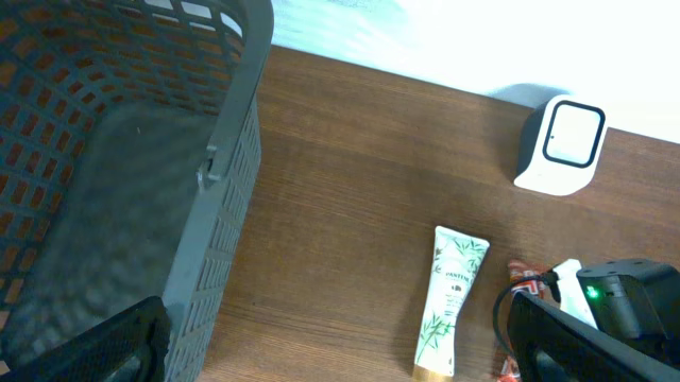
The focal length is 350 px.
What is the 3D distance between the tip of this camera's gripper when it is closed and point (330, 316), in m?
0.40

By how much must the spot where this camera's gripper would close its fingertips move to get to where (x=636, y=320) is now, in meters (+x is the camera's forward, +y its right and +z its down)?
(0.182, 0.241, 0.071)

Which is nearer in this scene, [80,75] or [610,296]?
[610,296]

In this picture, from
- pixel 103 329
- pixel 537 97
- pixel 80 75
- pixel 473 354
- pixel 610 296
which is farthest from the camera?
pixel 537 97

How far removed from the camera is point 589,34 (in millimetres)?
416

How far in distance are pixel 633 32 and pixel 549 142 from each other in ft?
0.49

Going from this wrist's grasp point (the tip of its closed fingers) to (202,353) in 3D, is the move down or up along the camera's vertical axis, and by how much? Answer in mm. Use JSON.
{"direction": "down", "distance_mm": 160}

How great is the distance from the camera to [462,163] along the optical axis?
1.768 ft

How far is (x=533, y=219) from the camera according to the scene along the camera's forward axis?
52.4 cm

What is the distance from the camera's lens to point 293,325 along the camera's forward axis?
0.47m

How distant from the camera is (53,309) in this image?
0.42 m

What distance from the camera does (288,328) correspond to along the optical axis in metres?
0.47

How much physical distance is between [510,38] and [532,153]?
15.9 cm

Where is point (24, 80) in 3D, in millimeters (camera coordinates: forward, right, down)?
(353, -328, -117)

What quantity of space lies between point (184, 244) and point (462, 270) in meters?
0.38

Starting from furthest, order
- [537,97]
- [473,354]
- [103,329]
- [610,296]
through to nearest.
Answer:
1. [537,97]
2. [473,354]
3. [610,296]
4. [103,329]

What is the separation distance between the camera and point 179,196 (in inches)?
18.35

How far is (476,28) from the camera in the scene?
1.475 ft

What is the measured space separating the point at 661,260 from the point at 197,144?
2.343ft

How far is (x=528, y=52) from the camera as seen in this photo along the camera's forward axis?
0.46m

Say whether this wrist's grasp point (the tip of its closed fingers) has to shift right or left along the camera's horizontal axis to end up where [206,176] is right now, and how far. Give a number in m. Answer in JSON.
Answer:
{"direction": "left", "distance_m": 0.087}

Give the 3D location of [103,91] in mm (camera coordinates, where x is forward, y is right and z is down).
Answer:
(455, -318, -135)

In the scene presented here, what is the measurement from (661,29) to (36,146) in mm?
719

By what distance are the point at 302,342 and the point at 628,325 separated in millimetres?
353

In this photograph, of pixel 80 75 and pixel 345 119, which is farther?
pixel 345 119

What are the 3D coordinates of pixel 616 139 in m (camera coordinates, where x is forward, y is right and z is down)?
(0.567, 0.456, -0.088)

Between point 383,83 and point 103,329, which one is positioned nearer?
point 103,329
